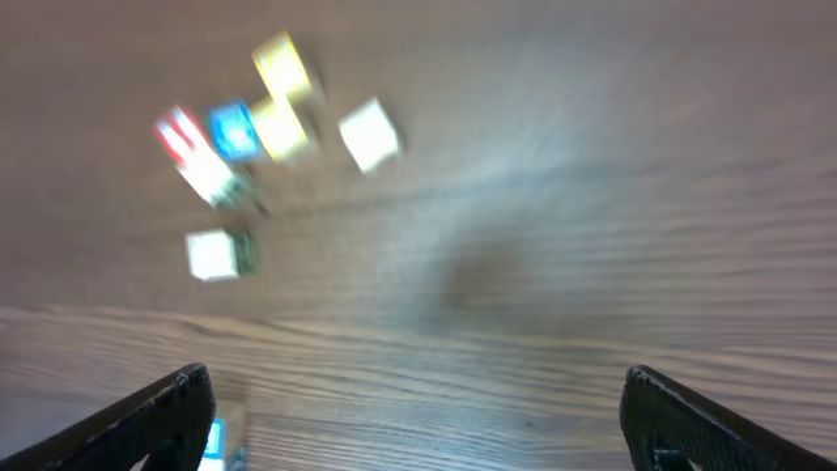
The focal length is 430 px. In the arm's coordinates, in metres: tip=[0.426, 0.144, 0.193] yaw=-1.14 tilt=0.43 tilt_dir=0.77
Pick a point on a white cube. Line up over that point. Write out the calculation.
White cube: at (370, 136)
Where the gripper would land: (460, 278)
Offset right in the picture ≈ -0.058 m
Offset up in the picture ≈ 0.095 m
Picture right, in the arm's axes = (cos(yaw), sin(yaw)) = (cos(-1.14), sin(-1.14)) = (0.418, -0.909)
Picture up, in the arm's axes = (-sin(yaw), cos(yaw)) = (0.909, 0.418)
Move = offset right × picture right + offset up × picture up = -0.058 × (0.418, -0.909) + 0.095 × (0.909, 0.418) = (0.062, 0.092) m
New position = tip + move = (0.426, 0.144) + (0.062, 0.092) = (0.488, 0.236) m
Distance to move = √(0.062² + 0.092²) = 0.111 m
Lined up before moving (within 0.02 m)? 0.111 ≥ 0.02, so no
